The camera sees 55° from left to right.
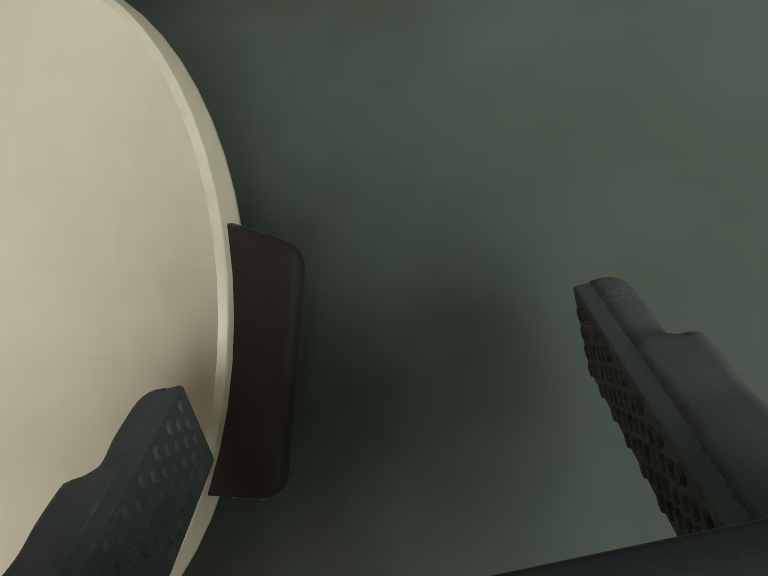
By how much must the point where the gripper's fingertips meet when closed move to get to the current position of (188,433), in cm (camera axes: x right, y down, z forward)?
(-4.1, 1.1, -0.2)

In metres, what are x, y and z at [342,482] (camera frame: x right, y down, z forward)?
(-0.013, 0.061, 0.230)

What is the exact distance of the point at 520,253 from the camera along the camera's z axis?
0.226 metres

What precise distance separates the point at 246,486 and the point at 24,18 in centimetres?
18.0

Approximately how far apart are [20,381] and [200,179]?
10.8 centimetres

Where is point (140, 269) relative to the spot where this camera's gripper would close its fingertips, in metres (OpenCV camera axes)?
(-0.073, -0.024, 0.065)

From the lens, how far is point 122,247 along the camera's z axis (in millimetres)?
224

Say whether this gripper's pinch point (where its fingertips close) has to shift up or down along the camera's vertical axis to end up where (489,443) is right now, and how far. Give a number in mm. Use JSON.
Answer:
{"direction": "down", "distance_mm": 25}

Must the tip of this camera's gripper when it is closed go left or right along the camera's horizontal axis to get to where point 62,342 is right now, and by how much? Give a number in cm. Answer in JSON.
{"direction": "left", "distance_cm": 10.5}

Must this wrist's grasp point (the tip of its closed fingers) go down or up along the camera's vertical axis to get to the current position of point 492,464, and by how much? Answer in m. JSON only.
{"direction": "down", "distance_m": 0.031}

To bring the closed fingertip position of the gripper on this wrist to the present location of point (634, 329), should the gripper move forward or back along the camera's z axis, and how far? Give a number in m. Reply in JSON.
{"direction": "back", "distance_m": 0.032}

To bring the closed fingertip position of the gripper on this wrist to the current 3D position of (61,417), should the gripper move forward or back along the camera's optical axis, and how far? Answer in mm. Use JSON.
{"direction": "forward", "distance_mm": 85}

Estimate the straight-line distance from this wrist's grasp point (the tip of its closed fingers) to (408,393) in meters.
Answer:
0.076

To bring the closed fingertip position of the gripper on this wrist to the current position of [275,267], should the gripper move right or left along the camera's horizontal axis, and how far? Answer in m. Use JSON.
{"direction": "left", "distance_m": 0.029}

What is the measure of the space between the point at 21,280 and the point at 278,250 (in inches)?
4.48

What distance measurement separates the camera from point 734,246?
191 mm

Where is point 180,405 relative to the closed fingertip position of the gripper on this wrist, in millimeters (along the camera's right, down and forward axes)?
(-42, 5, -4)

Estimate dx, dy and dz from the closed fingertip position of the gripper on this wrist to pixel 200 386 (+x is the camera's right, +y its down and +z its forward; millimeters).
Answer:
(-51, 9, 50)

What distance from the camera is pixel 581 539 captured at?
0.185 m

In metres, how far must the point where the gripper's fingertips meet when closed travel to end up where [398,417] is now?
0.076
